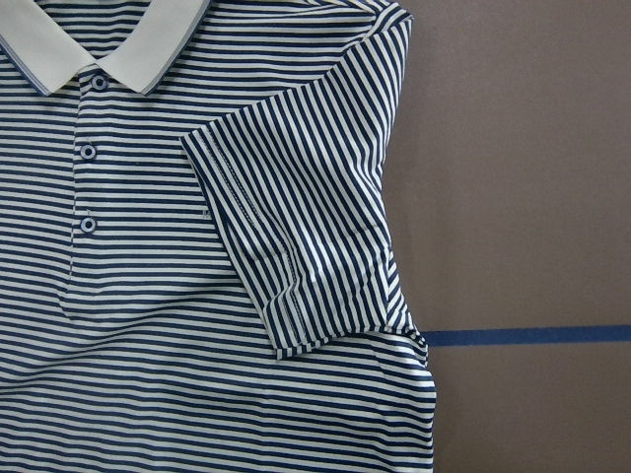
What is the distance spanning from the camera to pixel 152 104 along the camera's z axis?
1.038 feet

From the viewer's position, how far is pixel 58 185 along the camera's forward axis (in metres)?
0.316

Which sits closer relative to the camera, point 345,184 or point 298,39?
point 345,184

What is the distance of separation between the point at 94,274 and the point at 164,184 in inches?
2.98

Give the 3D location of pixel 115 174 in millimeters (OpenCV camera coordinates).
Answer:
(-137, -41, 310)

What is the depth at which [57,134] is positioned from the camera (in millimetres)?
321

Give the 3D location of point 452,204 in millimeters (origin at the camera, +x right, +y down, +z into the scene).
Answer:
(87, -20, 292)

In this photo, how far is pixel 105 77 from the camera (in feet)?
1.044

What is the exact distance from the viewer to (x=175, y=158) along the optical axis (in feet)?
1.021

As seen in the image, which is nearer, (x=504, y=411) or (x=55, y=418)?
(x=504, y=411)

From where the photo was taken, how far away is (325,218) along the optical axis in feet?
0.961

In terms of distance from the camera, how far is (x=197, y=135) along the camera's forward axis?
0.303m

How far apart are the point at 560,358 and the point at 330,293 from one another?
14.6 centimetres

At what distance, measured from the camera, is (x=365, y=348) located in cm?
27.9

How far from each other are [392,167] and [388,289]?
8.1 centimetres

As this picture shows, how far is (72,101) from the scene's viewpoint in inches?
12.67

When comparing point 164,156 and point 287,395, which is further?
point 164,156

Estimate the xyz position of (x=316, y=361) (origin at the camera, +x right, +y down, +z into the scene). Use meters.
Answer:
(0.000, 0.079, 0.285)

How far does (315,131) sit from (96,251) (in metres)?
0.166

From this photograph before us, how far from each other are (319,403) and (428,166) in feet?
0.542

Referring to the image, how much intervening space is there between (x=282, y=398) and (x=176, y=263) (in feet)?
0.361
